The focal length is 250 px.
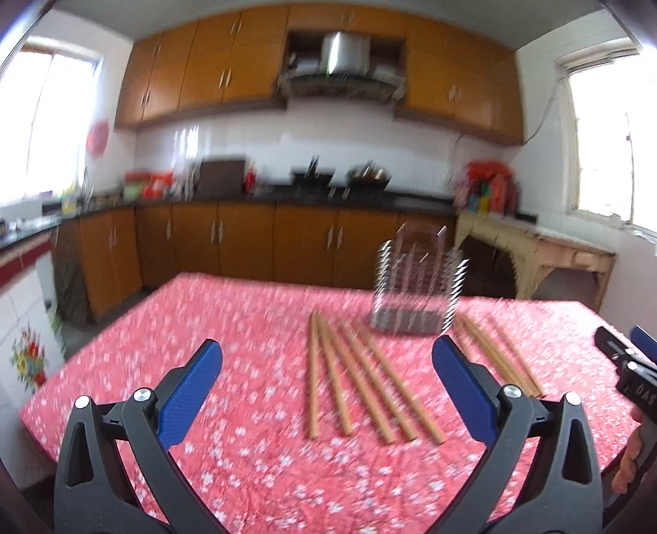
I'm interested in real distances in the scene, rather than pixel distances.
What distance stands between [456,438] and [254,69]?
2.03 metres

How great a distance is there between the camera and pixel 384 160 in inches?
73.37

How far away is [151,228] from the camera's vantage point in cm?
147.6

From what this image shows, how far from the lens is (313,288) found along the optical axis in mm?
1603

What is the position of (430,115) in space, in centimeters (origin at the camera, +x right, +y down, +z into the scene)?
(74.4, -109.6, 149.1)

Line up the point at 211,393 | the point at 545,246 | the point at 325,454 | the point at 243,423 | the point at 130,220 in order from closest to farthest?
1. the point at 325,454
2. the point at 243,423
3. the point at 211,393
4. the point at 545,246
5. the point at 130,220

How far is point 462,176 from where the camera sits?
6.154 ft

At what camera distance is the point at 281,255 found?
153.3 centimetres

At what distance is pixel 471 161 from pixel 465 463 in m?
2.31

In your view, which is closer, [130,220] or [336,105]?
[130,220]

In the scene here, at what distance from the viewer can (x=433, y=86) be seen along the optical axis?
1.34m

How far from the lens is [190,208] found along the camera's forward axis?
4.710ft

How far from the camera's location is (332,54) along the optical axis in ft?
4.36

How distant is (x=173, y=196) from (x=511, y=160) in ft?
9.19

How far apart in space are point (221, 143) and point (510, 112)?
2413 mm

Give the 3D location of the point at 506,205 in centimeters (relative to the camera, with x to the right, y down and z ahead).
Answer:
(140.1, -48.6, 159.2)

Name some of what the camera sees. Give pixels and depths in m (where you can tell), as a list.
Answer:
- red flowered tablecloth [254, 369]: 0.283 m
- wire utensil basket [414, 283]

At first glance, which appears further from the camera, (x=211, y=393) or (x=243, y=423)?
(x=211, y=393)
